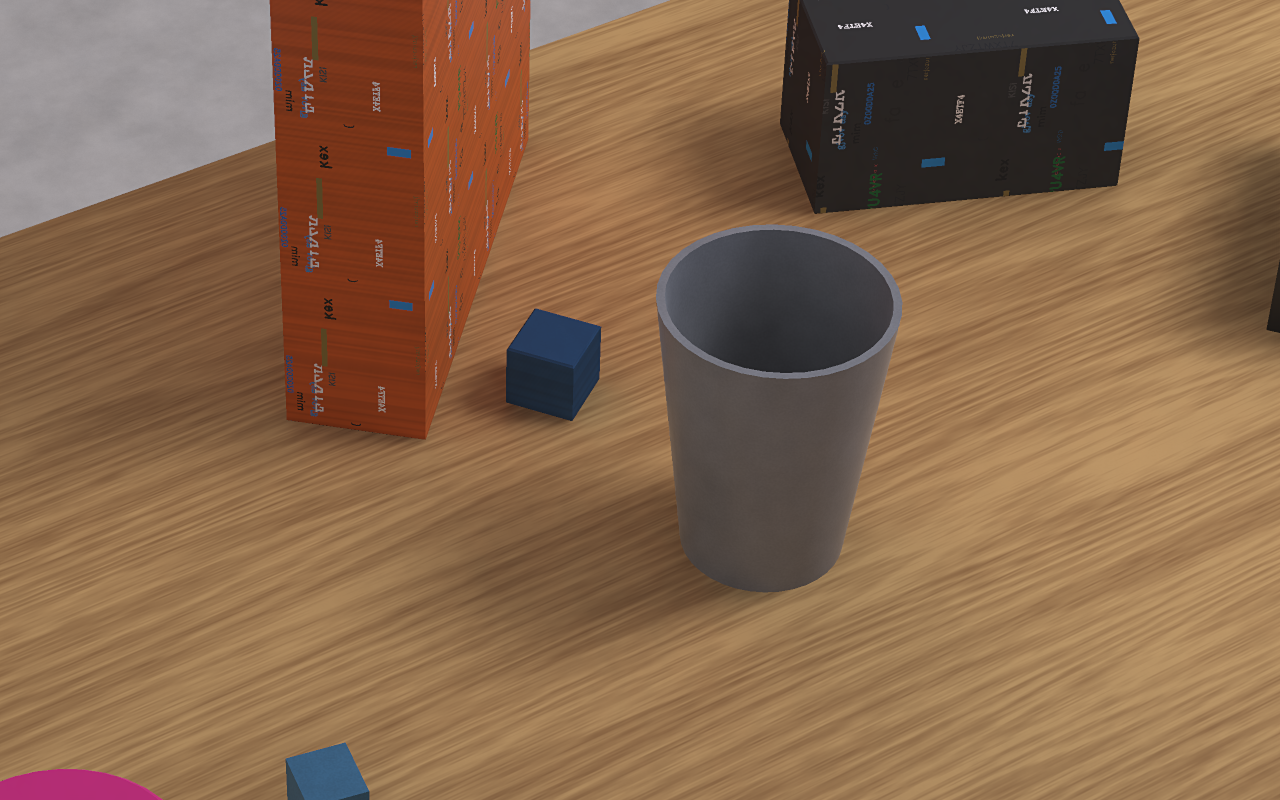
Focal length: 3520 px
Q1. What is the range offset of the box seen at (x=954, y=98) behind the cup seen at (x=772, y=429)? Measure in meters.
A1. 0.21 metres

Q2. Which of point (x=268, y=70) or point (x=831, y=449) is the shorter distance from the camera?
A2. Point (x=831, y=449)

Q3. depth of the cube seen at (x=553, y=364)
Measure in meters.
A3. 1.29 metres

